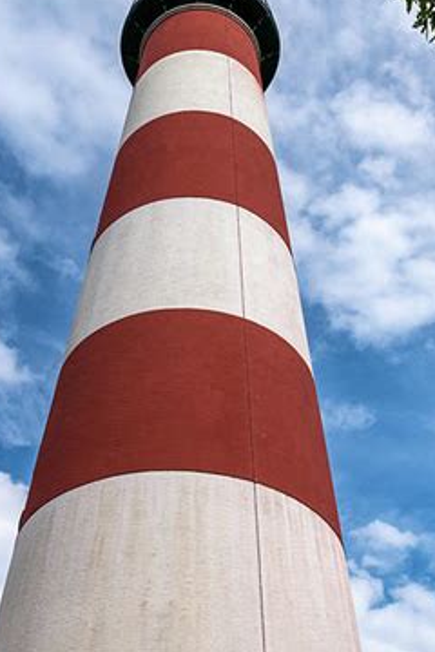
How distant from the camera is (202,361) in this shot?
943 centimetres

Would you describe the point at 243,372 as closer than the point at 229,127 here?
Yes

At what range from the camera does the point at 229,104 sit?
12.9 metres

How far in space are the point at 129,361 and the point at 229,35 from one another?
728 centimetres

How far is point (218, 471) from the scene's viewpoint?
8.59 meters

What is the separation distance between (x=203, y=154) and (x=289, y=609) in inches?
242

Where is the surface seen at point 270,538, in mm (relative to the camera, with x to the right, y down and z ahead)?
(491, 1963, 8347)

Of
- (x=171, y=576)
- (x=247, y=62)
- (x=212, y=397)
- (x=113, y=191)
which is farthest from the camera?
(x=247, y=62)

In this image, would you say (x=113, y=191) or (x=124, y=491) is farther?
(x=113, y=191)

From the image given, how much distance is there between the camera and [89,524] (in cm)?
836

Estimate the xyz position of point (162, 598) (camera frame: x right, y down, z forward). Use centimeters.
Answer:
(-47, 230, 761)

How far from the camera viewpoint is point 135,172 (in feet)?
39.3

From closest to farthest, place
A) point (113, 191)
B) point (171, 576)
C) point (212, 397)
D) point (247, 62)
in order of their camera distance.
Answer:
1. point (171, 576)
2. point (212, 397)
3. point (113, 191)
4. point (247, 62)

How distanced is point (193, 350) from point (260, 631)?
10.0 ft

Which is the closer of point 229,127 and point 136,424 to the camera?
point 136,424

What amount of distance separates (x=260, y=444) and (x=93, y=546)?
6.35ft

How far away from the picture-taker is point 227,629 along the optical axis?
752 cm

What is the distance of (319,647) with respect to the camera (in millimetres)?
7895

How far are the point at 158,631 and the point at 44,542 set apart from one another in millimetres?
1708

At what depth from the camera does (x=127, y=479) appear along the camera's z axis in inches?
335

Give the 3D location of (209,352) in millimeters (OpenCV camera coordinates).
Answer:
(-88, 277, 9527)

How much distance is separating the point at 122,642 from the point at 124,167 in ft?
22.8

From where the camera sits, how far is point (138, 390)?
920 cm
